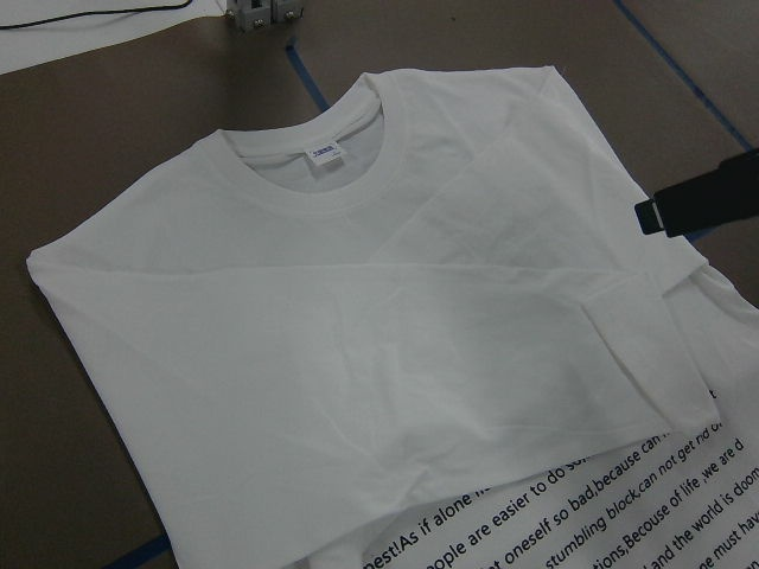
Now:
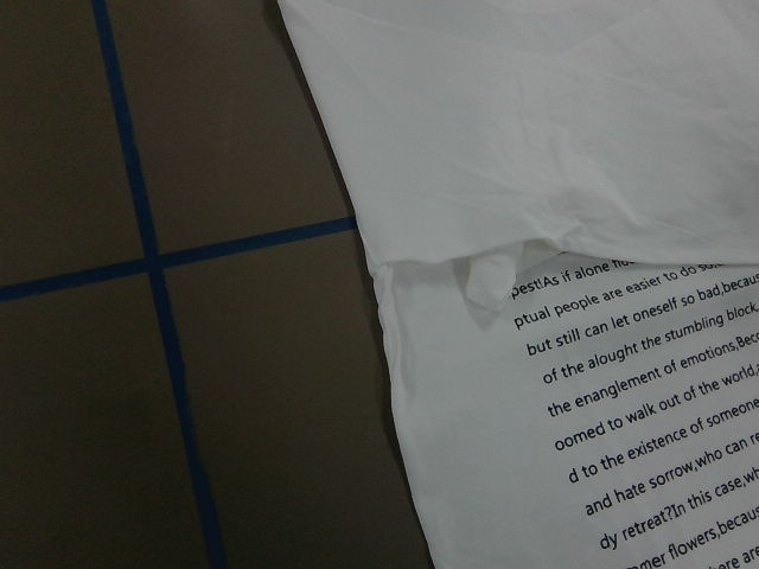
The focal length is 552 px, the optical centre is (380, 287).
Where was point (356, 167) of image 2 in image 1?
[159, 472]
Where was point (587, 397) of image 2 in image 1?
out of view
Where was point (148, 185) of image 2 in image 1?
out of view
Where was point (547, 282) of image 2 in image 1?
[404, 543]
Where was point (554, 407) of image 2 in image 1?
out of view
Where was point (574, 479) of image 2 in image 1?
out of view
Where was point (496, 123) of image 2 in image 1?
[315, 364]
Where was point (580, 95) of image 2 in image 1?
[403, 299]
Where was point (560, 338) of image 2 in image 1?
out of view
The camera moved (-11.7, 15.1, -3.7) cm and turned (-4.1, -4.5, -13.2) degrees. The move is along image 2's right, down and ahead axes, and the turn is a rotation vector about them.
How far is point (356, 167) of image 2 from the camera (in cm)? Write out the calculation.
In image 1: (159, 472)
Lens distortion: small
Corrected for the turn = (159, 472) rotated by (4.1, 4.5, 13.2) degrees = (181, 377)
Disparity in y = 377 − 167 = 210 px
Pixels from centre = 377 − 287 = 90 px
Depth = (focal length × move down − pixels from centre × move ahead) / disparity = (552 × 15.1 − 90 × (-3.7)) / 210 = (8335.2 − (-333)) / 210 = 8668.2 / 210 = 41.3 cm
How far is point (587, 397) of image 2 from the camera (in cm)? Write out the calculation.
In image 1: out of view, so can't triangulate
Estimated depth ≈ 39.1 cm
